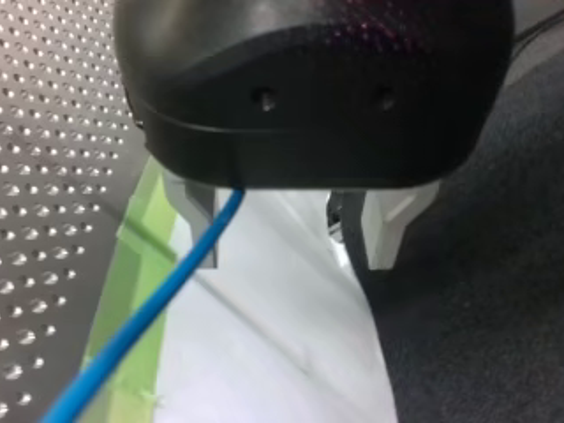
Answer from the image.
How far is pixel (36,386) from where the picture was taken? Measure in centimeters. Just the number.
25.4
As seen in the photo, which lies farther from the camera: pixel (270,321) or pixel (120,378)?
pixel (270,321)
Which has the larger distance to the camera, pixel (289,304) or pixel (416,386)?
pixel (416,386)
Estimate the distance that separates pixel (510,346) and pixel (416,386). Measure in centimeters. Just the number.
11.4
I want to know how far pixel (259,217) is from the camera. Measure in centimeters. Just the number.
55.9
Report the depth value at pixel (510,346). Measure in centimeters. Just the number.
60.4
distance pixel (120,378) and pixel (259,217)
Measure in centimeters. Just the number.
28.3
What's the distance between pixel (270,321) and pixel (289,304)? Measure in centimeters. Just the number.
5.5
